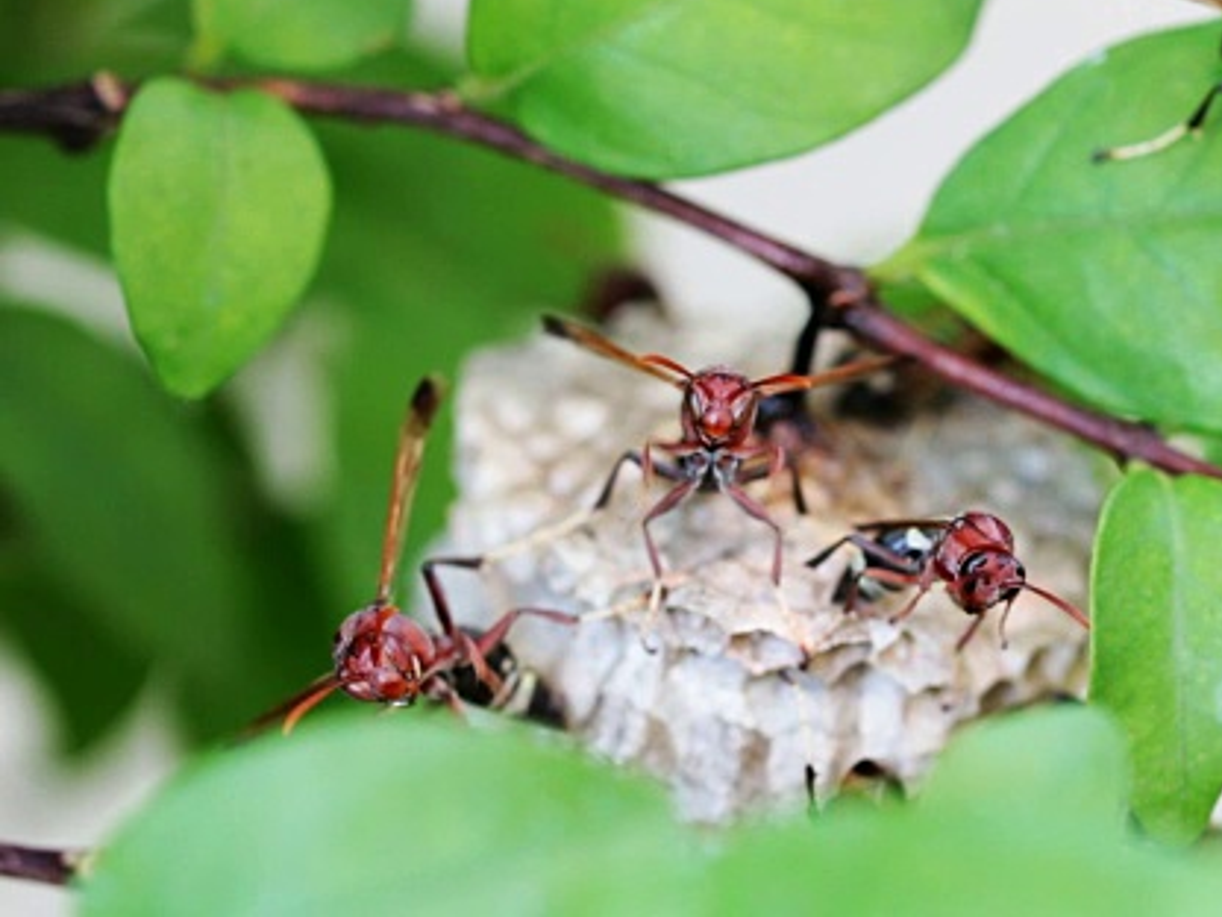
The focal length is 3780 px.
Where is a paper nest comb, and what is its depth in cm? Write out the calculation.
Location: (721, 586)
Opposite edges: (456, 509), (1079, 645)
Span in the image = sqrt((1079 - 456)^2 + (645 - 509)^2) = 638 px
Physical span ≈ 2.8 cm
Depth = focal length * physical span / span in the image = 3780 * 2.8 / 638 = 16.6 cm
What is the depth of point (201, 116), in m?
0.164
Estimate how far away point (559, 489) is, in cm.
17.2
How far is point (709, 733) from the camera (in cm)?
16.0
